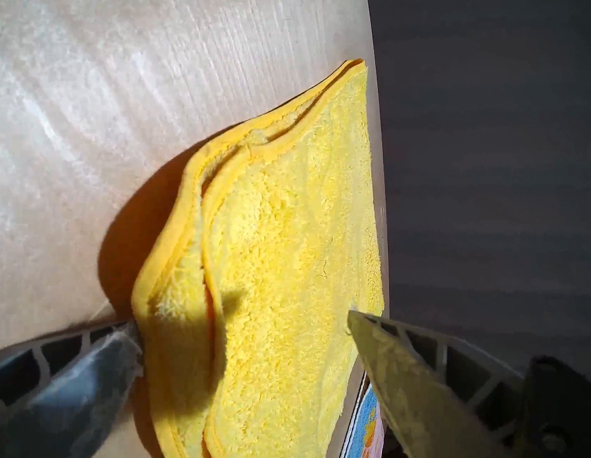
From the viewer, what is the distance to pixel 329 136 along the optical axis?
0.252 meters

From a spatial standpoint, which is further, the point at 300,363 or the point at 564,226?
the point at 564,226

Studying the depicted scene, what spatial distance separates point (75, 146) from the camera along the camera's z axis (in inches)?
3.37

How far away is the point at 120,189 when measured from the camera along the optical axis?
10.1 cm

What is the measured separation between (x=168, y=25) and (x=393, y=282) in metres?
1.328

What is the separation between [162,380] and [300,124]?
0.159m

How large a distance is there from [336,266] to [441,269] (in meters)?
1.071

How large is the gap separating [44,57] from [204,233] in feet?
0.240

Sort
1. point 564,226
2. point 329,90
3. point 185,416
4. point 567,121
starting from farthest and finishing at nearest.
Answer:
1. point 564,226
2. point 567,121
3. point 329,90
4. point 185,416

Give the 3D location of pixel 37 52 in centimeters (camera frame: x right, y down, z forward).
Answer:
(-6.5, -4.6, 7.2)

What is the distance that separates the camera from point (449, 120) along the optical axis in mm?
993

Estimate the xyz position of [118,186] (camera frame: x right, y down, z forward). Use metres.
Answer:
(-0.055, -0.013, 0.100)

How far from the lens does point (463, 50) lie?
0.886 m

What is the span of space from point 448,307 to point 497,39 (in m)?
0.906

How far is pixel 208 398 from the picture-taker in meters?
0.130

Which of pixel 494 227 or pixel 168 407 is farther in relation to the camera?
pixel 494 227

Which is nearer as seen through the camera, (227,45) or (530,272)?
(227,45)

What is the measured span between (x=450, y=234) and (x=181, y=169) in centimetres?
117.7

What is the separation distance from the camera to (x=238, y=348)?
0.152m

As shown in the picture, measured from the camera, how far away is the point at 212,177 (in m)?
0.129

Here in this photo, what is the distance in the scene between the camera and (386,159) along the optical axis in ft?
3.652

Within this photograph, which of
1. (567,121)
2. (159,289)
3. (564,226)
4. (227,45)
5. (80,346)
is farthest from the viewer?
(564,226)

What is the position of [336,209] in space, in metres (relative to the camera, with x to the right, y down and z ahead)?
(0.034, -0.016, 0.283)
